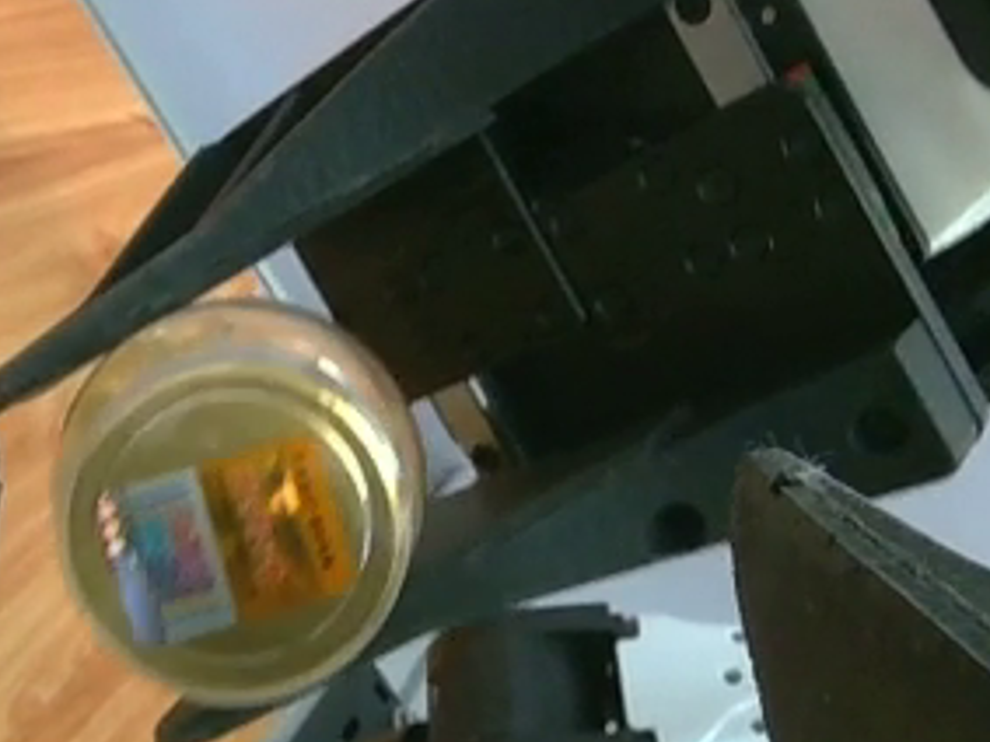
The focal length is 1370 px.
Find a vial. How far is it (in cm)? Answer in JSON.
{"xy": [239, 463], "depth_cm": 15.1}
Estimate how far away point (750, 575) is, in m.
0.14
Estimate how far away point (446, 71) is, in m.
0.20
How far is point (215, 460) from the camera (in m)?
0.15
